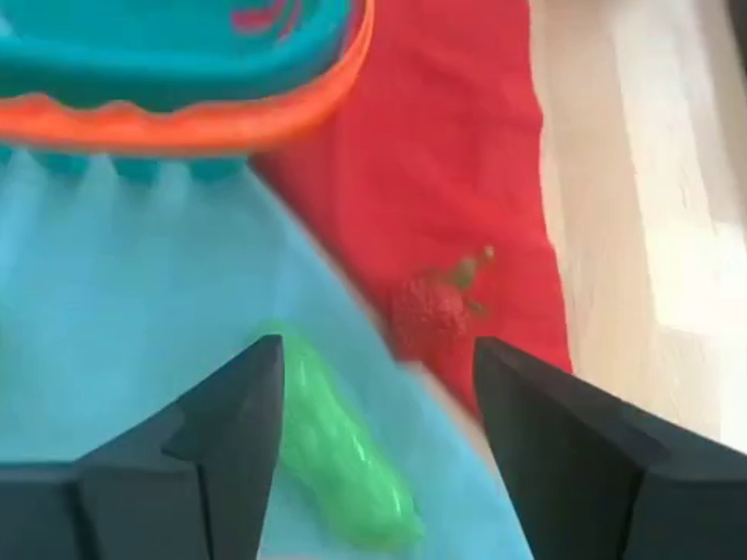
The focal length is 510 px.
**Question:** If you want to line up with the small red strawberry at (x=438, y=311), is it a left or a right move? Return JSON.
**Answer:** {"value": "right"}

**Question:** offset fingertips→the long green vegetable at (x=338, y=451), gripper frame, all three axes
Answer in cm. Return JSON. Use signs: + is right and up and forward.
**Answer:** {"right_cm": -0.5, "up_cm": -6.0, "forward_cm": 4.4}

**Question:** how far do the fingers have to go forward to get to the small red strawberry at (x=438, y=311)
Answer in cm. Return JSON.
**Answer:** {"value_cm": 7.8}

